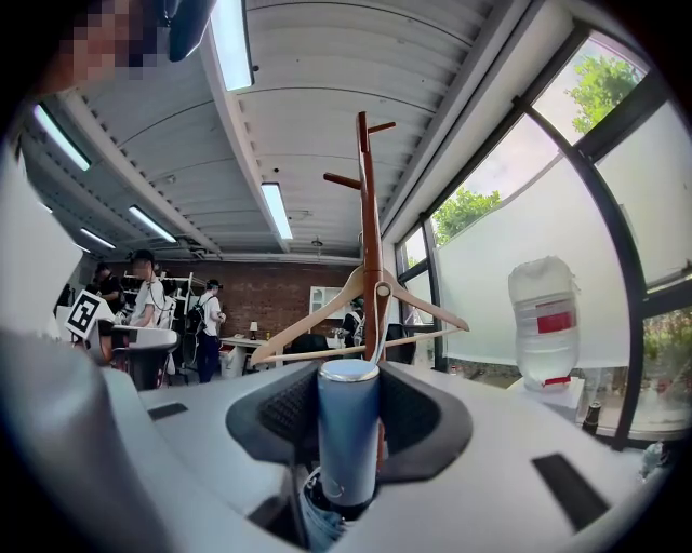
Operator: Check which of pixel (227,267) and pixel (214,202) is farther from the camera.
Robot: pixel (227,267)
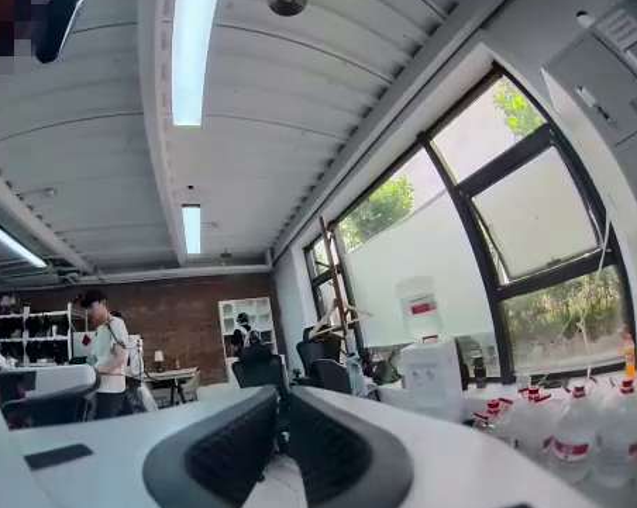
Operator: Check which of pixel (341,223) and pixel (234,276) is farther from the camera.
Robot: pixel (234,276)
